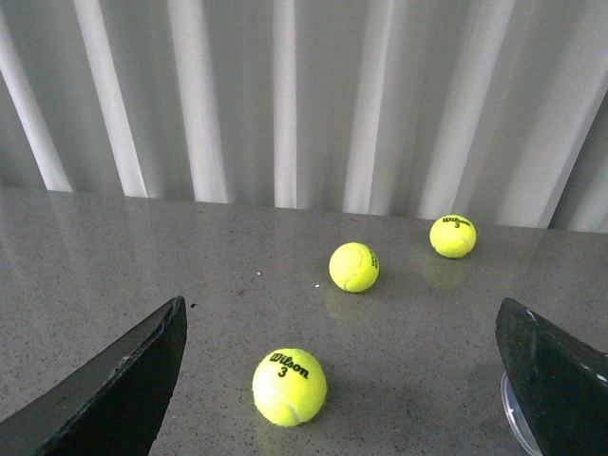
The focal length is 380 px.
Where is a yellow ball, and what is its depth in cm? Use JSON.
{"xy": [353, 261], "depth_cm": 49.0}
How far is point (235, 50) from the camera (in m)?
0.590
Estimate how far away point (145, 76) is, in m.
0.631
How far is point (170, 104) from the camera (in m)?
0.658
